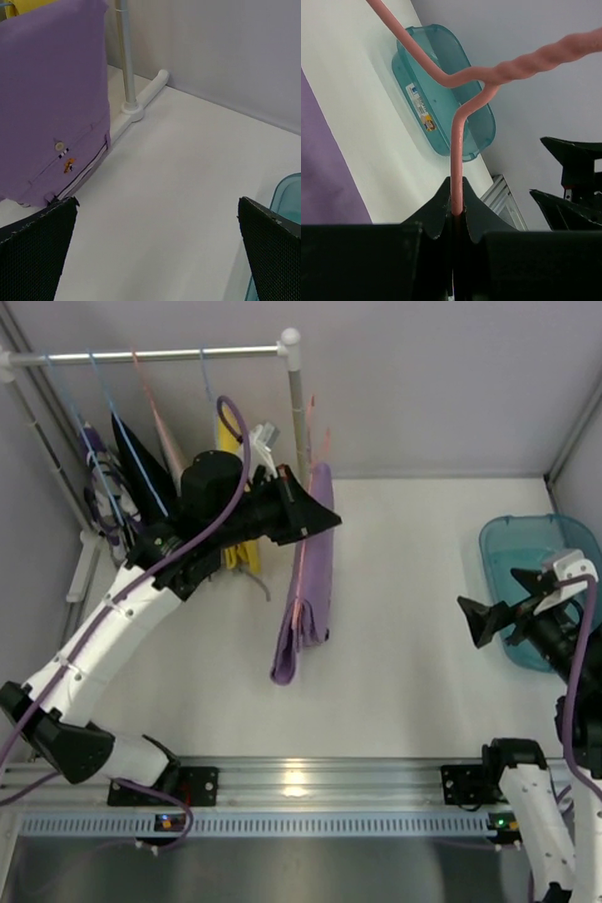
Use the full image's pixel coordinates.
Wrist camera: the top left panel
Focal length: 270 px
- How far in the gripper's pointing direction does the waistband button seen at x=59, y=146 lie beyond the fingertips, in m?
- 0.228 meters.
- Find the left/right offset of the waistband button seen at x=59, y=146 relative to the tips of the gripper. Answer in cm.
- Left: 16.5 centimeters.
